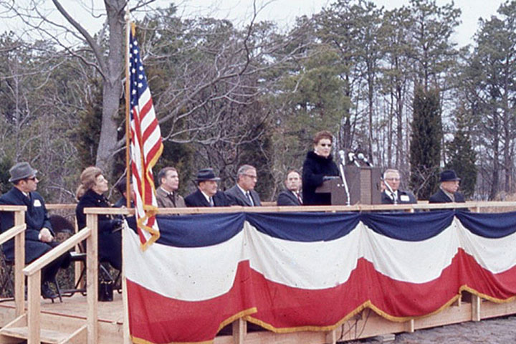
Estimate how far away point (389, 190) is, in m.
21.81
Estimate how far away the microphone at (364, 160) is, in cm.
1909.4
